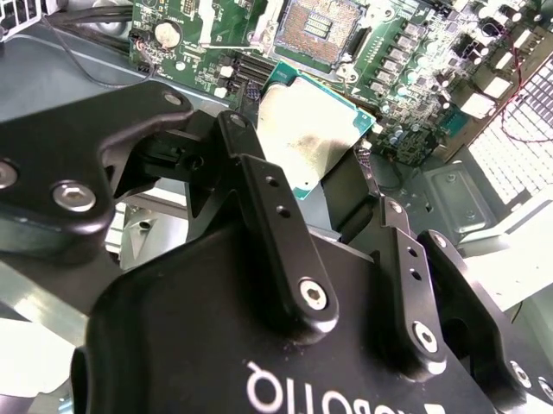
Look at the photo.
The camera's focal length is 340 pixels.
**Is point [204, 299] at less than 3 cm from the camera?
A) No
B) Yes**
A

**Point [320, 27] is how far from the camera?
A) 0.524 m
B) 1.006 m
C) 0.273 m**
C

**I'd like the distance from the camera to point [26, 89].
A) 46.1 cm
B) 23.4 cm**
B

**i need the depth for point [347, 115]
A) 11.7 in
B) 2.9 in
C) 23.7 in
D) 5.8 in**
D

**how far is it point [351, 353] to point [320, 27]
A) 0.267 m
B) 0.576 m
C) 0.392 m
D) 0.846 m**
A

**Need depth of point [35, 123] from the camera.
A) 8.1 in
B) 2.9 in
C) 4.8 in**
B

